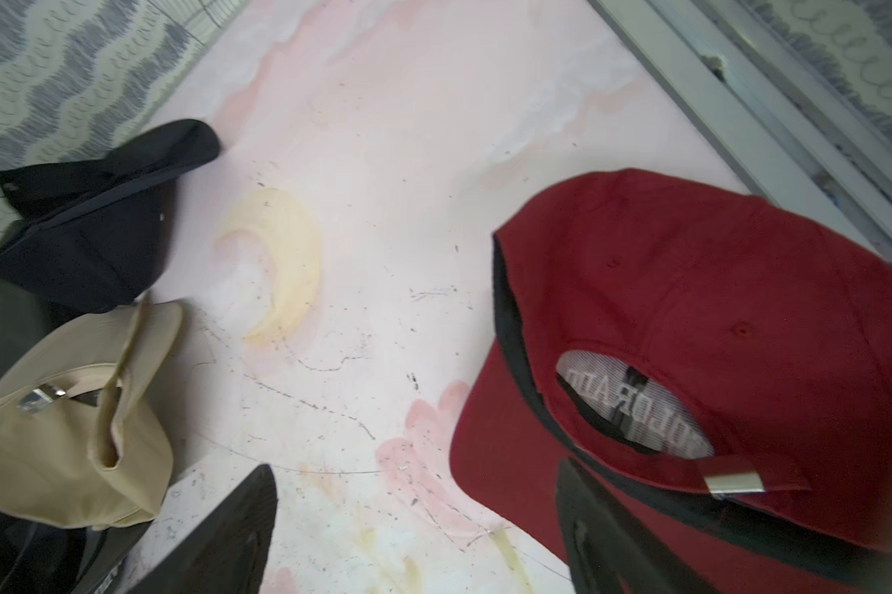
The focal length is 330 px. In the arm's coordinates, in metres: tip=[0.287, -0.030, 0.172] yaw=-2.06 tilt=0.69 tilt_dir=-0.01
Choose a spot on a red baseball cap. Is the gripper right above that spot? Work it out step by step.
Red baseball cap: pixel (691, 354)
Where the gripper would land: (475, 414)
Gap right in the image ≈ 0.115 m
Gap up in the image ≈ 0.032 m
Image right, in the arm's axes = (cos(yaw), sin(yaw)) = (cos(-2.06), sin(-2.06)) = (-0.470, -0.883)
Image up, in the arm's axes = (-sin(yaw), cos(yaw)) = (0.883, -0.470)
Move = gap right × image right + gap up × image up = 0.115 × (-0.470, -0.883) + 0.032 × (0.883, -0.470) = (-0.026, -0.117) m
New position = tip + move = (0.287, -0.030) + (-0.026, -0.117) = (0.261, -0.147) m
Length of the move = √((-0.026)² + (-0.117)²) = 0.120 m
Lined up (within 0.02 m)? 0.120 ≥ 0.02, so no
